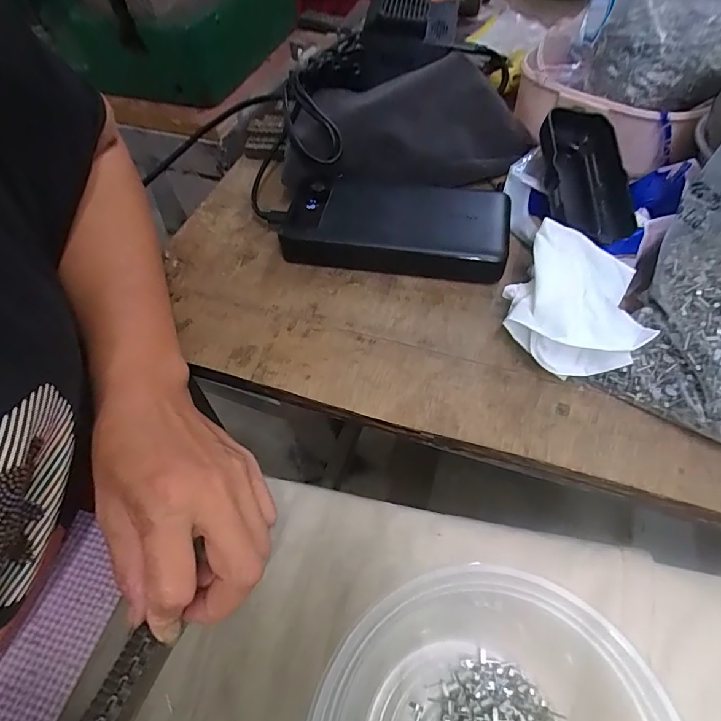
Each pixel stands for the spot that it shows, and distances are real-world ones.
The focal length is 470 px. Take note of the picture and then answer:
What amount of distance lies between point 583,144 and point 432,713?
14.69 inches

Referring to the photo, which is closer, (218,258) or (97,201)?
(97,201)

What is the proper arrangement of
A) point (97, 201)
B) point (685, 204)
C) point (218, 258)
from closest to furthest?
point (685, 204), point (97, 201), point (218, 258)

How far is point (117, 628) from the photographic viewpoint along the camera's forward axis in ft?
0.773

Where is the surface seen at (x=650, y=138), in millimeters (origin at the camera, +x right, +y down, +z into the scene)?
(206, -158, 333)

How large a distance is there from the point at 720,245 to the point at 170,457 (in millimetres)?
300

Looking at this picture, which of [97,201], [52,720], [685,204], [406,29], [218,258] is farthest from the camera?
[406,29]

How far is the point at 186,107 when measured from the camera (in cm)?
53.0

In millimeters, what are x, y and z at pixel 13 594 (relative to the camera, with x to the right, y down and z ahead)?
(-158, 107, 214)

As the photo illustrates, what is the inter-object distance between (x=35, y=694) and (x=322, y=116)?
37.5 cm

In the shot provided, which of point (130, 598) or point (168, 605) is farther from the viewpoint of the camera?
point (130, 598)

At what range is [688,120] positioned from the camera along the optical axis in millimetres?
320

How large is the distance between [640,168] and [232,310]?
1.031ft

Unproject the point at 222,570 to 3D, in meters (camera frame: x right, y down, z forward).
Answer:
(-0.060, 0.092, 0.205)

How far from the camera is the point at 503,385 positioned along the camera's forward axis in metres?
0.274

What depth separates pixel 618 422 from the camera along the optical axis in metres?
0.260

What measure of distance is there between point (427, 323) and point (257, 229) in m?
0.156

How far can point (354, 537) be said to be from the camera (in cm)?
25.4

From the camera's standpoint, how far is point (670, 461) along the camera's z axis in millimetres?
245

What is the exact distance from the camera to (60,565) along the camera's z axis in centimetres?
25.2

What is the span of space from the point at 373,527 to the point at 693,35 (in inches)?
15.34

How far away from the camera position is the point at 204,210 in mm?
375

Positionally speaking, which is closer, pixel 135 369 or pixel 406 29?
pixel 135 369
